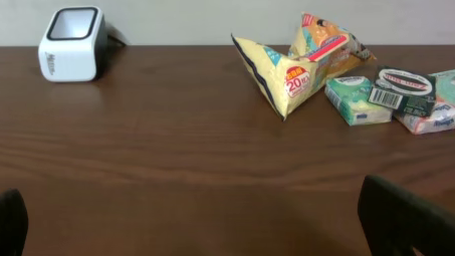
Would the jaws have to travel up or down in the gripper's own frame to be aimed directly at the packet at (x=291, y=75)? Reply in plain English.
In the tool frame, pointing straight at the packet at (x=291, y=75) requires the gripper to move down.
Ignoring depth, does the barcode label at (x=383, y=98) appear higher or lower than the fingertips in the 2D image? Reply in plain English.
The barcode label at (x=383, y=98) is higher in the 2D image.
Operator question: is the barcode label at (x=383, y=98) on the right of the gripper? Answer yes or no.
yes
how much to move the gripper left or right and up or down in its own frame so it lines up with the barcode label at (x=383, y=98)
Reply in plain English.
The sideways and vertical offset from the gripper's axis to the barcode label at (x=383, y=98) is 9.0 in to the right and 3.5 in down.
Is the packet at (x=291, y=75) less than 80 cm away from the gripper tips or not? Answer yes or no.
yes
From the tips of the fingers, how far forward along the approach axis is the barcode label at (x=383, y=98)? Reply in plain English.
Along the gripper's pointing direction, the barcode label at (x=383, y=98) lies ahead of the fingertips by 10.6 in.
